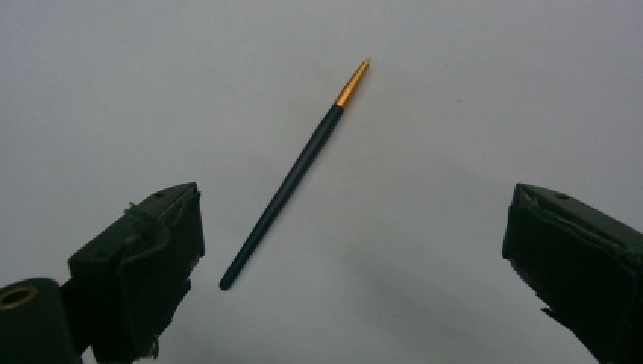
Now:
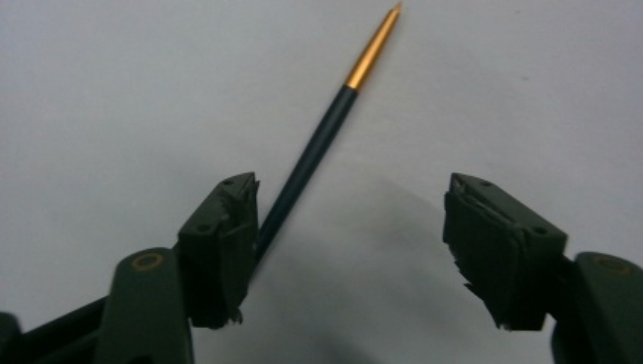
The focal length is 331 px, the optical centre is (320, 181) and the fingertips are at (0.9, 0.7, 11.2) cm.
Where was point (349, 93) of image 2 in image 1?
[337, 110]
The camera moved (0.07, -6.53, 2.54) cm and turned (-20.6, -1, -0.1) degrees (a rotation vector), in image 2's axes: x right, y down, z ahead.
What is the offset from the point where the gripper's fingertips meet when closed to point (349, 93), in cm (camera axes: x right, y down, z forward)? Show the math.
In image 1: (337, 110)
Lens distortion: small
Corrected for the turn = (337, 110) rotated by (20.6, 1, 0.1) degrees = (346, -32)
Disparity in y = -32 - 93 = -125 px
Pixels from centre = -32 - 181 = -213 px
Depth = (focal length * move down - pixels from centre * move ahead) / disparity = (331 * (-6.53) - (-213) * 2.54) / (-125) = (-2161.43 - (-541.02)) / (-125) = -1620.41 / (-125) = 13.0 cm
Right of the camera = (x - centre x) * depth / focal length = (349 - 320) * 13.0 / 331 = 1.1 cm
Down from the camera = (y - centre y) * depth / focal length = (93 - 181) * 13.0 / 331 = -3.5 cm
Offset = (right, down, depth) - fingertips = (1.1, -3.5, 13.0) - (0.9, 0.7, 11.2) = (0.2, -4.2, 1.8) cm
Between the fingers? no
